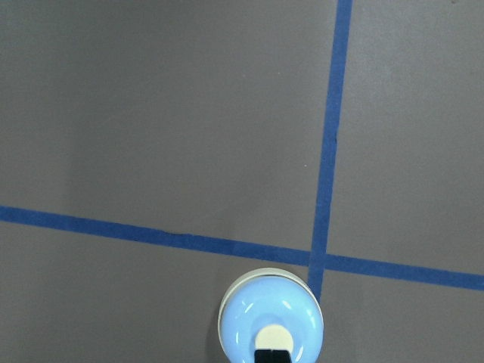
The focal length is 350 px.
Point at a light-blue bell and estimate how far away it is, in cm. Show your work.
Pixel: (271, 322)
Endpoints: (218, 315), (322, 315)
Size in pixels = 322 - 218 = 104 px
Real size ≈ 5.9 cm
Depth = focal length × real size / size in pixels = 350 × 5.9 / 104 = 19.9 cm
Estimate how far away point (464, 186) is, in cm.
22.7
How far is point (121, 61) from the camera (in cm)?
23.3
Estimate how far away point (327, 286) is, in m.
0.224
